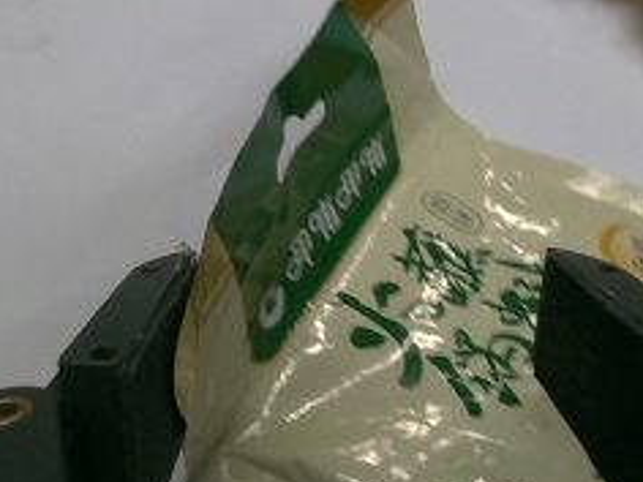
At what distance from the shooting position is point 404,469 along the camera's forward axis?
0.125 m

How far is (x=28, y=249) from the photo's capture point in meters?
0.152

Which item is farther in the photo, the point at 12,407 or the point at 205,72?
the point at 205,72

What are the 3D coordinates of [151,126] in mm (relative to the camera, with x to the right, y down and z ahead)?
(-51, -34, 178)

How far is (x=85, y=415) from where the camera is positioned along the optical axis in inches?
2.60

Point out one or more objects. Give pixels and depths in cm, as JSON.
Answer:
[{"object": "green pouch", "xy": [440, 341], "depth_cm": 14.1}]

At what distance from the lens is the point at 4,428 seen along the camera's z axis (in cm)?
6.1

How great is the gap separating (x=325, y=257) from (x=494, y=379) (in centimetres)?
4.8

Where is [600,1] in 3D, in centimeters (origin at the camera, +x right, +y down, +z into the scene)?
(10.4, -8.9, 22.4)

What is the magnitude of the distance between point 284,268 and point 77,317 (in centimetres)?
5.4

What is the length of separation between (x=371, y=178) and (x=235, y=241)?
7.0cm

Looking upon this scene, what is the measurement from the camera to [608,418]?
0.265ft

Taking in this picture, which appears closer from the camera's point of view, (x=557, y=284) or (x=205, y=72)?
(x=557, y=284)

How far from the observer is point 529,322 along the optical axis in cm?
14.5

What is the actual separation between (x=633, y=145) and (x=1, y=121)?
19.2 centimetres

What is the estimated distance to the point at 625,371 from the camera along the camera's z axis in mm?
77

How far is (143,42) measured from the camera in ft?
0.650

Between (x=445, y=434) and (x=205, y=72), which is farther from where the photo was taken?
(x=205, y=72)
